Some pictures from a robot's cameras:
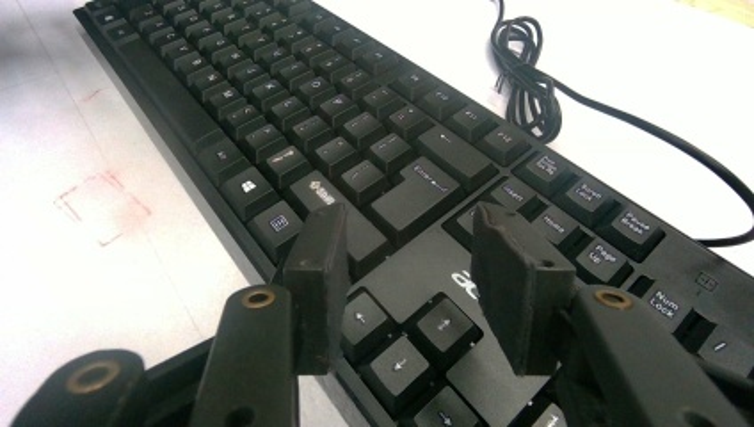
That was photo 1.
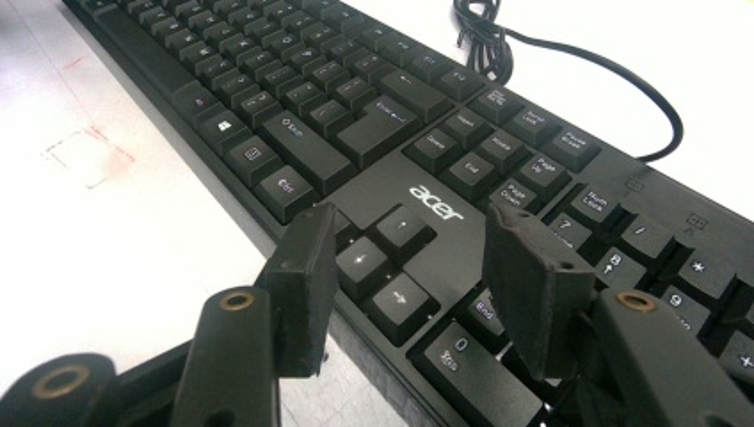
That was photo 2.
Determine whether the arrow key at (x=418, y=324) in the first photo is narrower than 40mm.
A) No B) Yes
B)
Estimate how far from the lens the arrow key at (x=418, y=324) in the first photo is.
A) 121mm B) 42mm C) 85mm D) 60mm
A)
